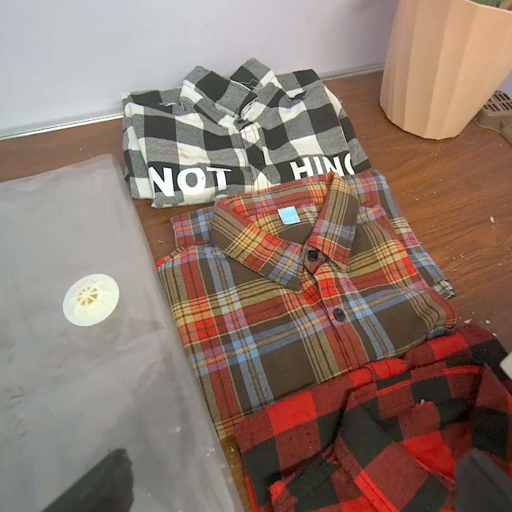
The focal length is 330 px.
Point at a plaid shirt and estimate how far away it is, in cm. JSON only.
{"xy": [252, 131], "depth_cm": 45.1}
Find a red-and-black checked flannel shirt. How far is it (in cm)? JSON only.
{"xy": [353, 451], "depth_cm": 25.4}
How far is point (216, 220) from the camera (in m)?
0.358
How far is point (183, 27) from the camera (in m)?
0.464
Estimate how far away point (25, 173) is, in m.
0.408
